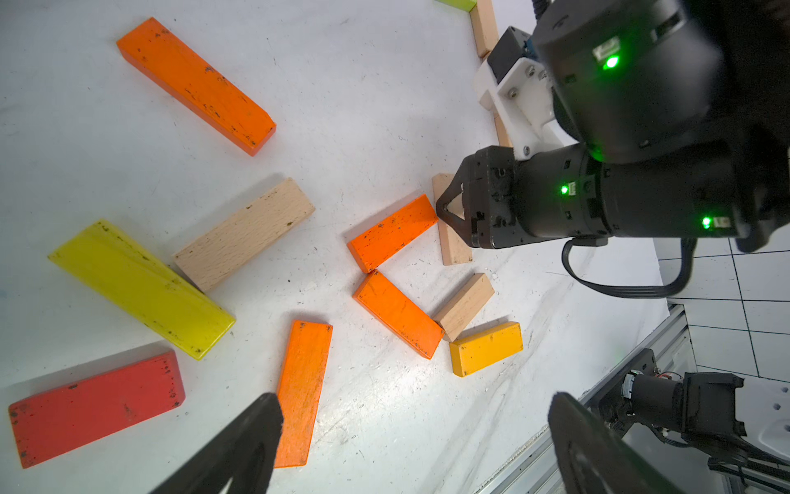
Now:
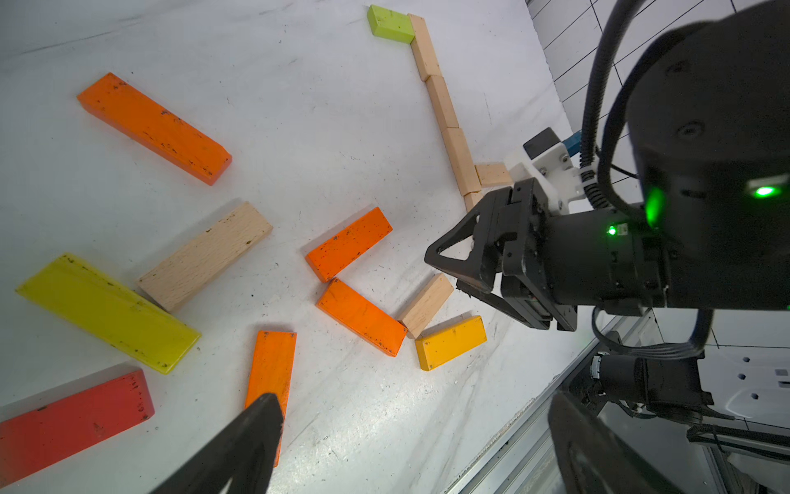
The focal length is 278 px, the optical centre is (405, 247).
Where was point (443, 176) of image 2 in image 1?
hidden
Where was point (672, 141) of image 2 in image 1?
moved
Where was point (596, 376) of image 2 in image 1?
[628, 395]
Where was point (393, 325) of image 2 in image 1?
[431, 325]
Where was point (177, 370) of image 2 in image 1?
[209, 354]
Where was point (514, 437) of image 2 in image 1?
[539, 450]
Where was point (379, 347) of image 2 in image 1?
[414, 348]
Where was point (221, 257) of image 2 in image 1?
[260, 238]
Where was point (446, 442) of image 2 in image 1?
[472, 450]
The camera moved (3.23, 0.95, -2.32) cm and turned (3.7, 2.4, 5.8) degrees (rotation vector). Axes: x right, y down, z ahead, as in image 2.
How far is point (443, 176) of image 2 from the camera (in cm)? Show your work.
Same point in image 1: hidden, so can't triangulate
Depth by eye ≈ 37.6 cm
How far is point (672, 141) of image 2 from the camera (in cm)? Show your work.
Same point in image 1: it moved, so can't triangulate
Depth by eye ≈ 8.8 cm
